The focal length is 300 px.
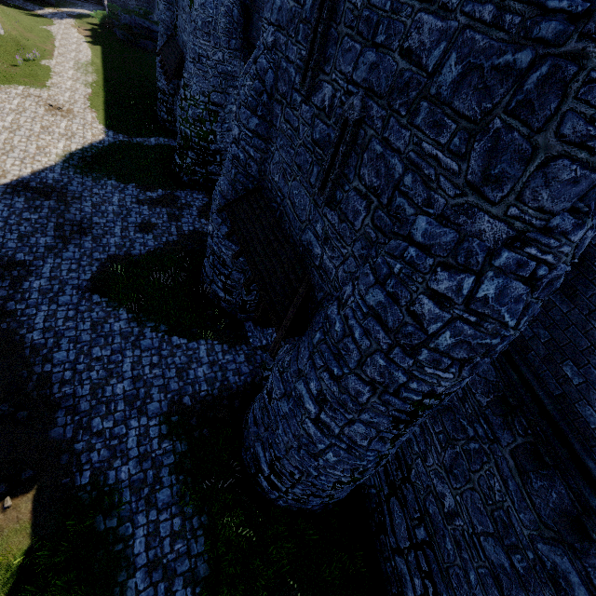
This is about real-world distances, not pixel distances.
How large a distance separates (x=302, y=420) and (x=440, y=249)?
16.6ft

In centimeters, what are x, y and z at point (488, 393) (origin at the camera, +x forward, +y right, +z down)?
(641, 409, 205)

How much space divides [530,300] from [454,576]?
6.98 metres

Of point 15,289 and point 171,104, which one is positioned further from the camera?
point 171,104

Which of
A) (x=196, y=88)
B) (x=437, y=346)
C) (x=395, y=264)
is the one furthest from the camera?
(x=196, y=88)

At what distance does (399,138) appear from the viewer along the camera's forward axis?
4781mm

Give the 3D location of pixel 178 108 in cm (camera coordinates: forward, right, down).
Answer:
(1858, -746, -1181)

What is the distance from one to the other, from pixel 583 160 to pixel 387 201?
2551 mm

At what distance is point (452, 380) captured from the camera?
491cm

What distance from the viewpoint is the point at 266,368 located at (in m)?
11.3

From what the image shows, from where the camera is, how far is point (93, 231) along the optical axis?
15.3 metres

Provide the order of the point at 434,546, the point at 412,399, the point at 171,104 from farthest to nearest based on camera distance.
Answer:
the point at 171,104
the point at 434,546
the point at 412,399

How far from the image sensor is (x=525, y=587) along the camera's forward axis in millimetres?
5387

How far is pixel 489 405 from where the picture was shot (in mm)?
6129

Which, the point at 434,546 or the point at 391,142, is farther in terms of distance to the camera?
the point at 434,546

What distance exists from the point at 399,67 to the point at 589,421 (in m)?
6.01

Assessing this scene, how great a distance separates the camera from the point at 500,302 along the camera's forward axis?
3893mm

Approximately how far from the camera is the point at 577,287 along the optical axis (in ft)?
15.1

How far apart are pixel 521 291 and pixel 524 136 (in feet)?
5.96

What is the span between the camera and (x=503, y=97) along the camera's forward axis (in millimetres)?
3422

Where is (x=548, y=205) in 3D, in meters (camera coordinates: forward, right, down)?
(3.36, 2.82, -1.05)

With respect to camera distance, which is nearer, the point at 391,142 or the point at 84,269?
the point at 391,142

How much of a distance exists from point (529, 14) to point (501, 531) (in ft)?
27.0
